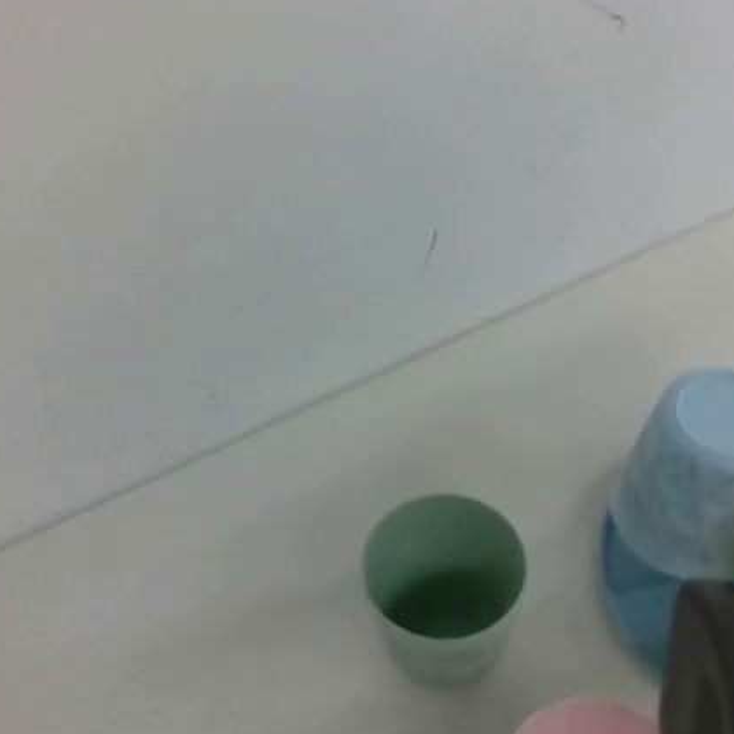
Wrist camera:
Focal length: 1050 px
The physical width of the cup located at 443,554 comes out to 7.6cm.
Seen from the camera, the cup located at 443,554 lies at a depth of 55.9cm.
